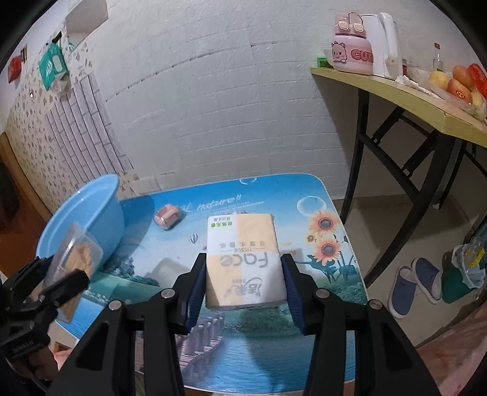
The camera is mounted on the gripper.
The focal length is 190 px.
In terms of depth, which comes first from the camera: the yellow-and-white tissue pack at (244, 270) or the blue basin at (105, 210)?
The yellow-and-white tissue pack.
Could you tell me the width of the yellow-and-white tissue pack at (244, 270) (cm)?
4.5 centimetres.
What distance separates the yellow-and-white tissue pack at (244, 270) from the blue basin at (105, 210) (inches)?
10.0 inches.
